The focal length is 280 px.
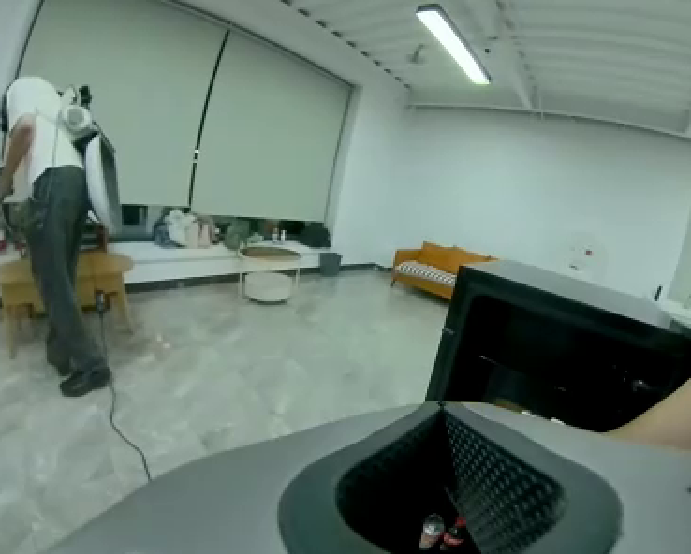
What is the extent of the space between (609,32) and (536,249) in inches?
99.40

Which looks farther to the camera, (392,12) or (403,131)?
(403,131)

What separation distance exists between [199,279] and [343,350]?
1.829m

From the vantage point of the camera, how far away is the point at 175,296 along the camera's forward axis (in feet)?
8.792

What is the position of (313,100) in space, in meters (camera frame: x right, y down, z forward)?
(-0.522, -2.258, 3.383)

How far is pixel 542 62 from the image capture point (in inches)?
76.82

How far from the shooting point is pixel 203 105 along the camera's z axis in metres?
2.625

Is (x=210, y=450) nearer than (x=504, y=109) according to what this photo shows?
Yes

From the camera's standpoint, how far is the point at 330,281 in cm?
379.4

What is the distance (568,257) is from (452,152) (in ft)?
7.195

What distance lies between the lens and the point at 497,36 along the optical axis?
5.623 ft

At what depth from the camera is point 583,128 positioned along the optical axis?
2.311m

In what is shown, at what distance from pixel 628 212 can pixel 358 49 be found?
398.6 cm

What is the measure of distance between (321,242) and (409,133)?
2.189 meters

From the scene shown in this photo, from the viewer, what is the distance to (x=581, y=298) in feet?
1.036

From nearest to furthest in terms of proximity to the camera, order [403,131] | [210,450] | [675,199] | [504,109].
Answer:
1. [210,450]
2. [675,199]
3. [504,109]
4. [403,131]

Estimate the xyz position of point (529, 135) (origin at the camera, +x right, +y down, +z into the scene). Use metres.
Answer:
(2.243, -1.854, 2.815)

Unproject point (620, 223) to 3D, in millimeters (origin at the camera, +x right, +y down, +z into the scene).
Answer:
(3076, -605, 2168)

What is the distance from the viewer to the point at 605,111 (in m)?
2.015

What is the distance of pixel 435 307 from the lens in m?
3.237

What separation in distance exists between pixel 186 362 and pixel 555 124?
4386mm

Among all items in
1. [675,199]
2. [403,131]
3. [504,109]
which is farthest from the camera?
[403,131]

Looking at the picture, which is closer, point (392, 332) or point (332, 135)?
point (392, 332)
